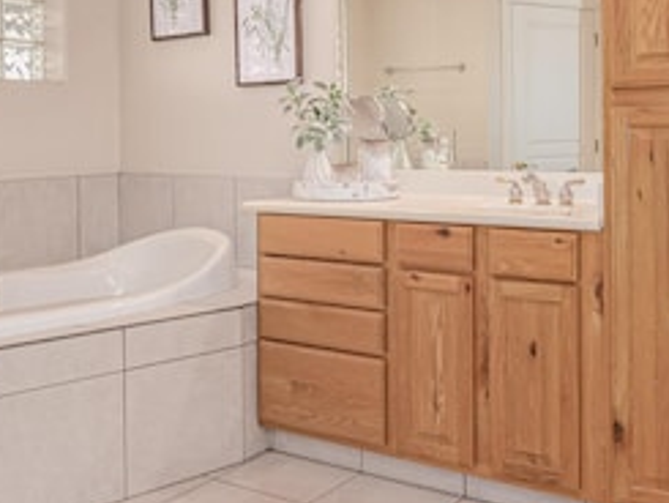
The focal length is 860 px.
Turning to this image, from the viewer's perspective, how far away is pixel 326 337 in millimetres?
2932

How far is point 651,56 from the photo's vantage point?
2.03 metres

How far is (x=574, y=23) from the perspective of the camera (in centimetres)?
266

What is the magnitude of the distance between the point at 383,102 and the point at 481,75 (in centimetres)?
45

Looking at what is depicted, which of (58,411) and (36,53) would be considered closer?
(58,411)

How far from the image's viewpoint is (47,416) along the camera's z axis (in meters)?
2.76

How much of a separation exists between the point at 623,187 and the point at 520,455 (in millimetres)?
833

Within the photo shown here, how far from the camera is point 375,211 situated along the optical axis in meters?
2.72

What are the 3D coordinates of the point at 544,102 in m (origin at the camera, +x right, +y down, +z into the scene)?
(0.70, -0.49, 2.76)

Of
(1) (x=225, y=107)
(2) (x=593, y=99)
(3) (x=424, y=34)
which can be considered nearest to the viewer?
(2) (x=593, y=99)

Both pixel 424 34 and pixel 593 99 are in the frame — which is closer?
pixel 593 99

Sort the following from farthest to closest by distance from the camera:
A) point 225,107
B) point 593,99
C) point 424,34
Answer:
point 225,107 → point 424,34 → point 593,99

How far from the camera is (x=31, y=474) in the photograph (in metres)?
2.74

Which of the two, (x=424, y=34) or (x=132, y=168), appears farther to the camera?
(x=132, y=168)

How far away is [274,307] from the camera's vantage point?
3088mm

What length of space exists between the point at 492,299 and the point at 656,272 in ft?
1.70

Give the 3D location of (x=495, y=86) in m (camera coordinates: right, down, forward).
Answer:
(0.56, -0.57, 2.91)

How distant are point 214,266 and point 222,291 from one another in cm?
10

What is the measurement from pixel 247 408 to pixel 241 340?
24 centimetres

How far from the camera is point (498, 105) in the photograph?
2906 mm

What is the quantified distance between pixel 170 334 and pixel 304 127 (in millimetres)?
899

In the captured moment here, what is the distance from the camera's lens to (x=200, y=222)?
12.9ft

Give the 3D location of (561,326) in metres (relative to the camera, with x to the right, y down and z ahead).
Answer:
(0.63, 0.20, 2.34)
